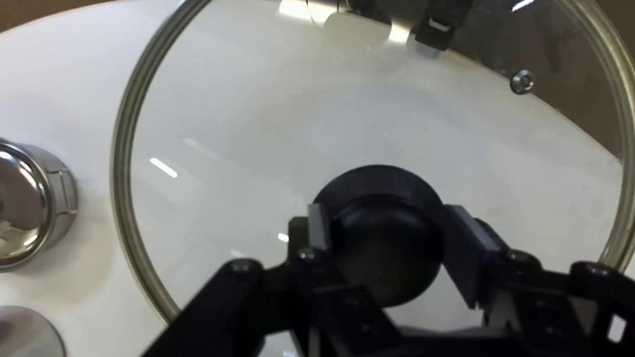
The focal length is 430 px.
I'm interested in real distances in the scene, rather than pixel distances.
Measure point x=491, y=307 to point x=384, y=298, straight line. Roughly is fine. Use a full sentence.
A string stretched from point x=491, y=307 to point x=384, y=298 would measure 2 inches.

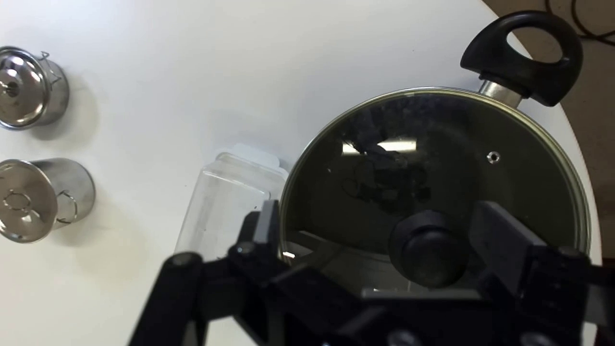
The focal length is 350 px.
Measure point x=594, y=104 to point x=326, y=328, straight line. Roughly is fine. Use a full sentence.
A string stretched from point x=594, y=104 to point x=326, y=328 would measure 50 inches.

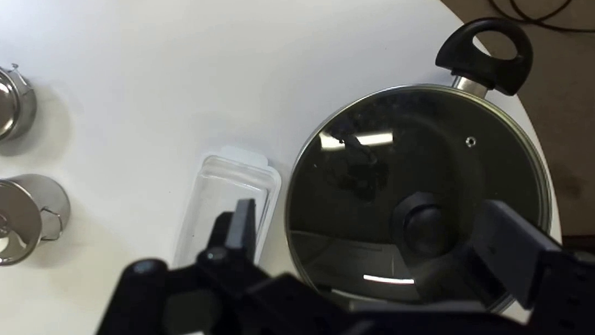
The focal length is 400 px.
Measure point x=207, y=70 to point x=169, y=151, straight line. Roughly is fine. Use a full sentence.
A string stretched from point x=207, y=70 to point x=169, y=151 would measure 4 inches.

